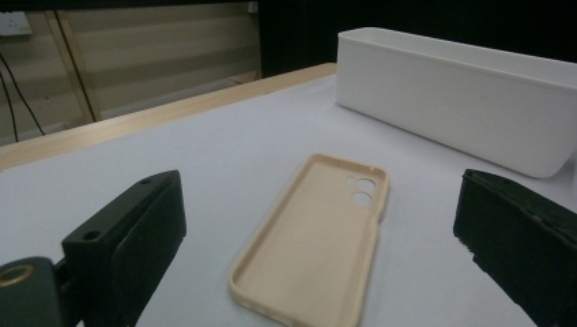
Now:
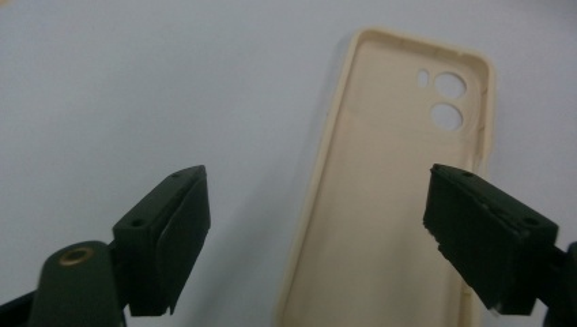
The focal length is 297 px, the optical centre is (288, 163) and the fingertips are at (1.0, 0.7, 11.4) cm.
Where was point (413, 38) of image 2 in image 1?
[343, 160]
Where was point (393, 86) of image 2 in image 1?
[330, 182]
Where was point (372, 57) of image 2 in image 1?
[319, 169]
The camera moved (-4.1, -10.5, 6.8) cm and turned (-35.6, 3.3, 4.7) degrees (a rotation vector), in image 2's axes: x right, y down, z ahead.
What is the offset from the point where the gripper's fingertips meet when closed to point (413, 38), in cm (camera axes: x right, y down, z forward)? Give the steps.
Same point in image 1: (343, 160)
Lens distortion: small
Without the rotation = (343, 160) rotated by (35.6, -3.3, -4.7) degrees = (327, -58)
Parallax in y = -58 - 38 = -96 px
Pixels from centre = -58 - 163 = -221 px
Depth = (focal length * move down - pixels from centre * move ahead) / parallax = (297 * (-10.5) - (-221) * 6.8) / (-96) = (-3118.5 - (-1502.8)) / (-96) = -1615.7 / (-96) = 16.8 cm
Right of the camera = (x - centre x) * depth / focal length = (413 - 288) * 16.8 / 297 = 7.1 cm
Down from the camera = (y - centre y) * depth / focal length = (38 - 163) * 16.8 / 297 = -7.1 cm
From the fingertips = (right, down, depth) - fingertips = (7.1, -7.1, 16.8) - (1.0, 0.7, 11.4) = (6.1, -7.8, 5.4) cm
If I closed now, would that point be between the fingertips? no
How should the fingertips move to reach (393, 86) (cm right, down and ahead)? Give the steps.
Same point in image 1: (330, 182)
Lens distortion: small
Without the rotation = (330, 182) rotated by (35.6, -3.3, -4.7) degrees = (311, -25)
Parallax in y = -25 - 86 = -111 px
Pixels from centre = -25 - 163 = -188 px
Depth = (focal length * move down - pixels from centre * move ahead) / parallax = (297 * (-10.5) - (-188) * 6.8) / (-111) = (-3118.5 - (-1278.4)) / (-111) = -1840.1 / (-111) = 16.6 cm
Right of the camera = (x - centre x) * depth / focal length = (393 - 288) * 16.6 / 297 = 5.9 cm
Down from the camera = (y - centre y) * depth / focal length = (86 - 163) * 16.6 / 297 = -4.3 cm
From the fingertips = (right, down, depth) - fingertips = (5.9, -4.3, 16.6) - (1.0, 0.7, 11.4) = (4.9, -5.0, 5.2) cm
If I closed now, would that point be between the fingertips? no
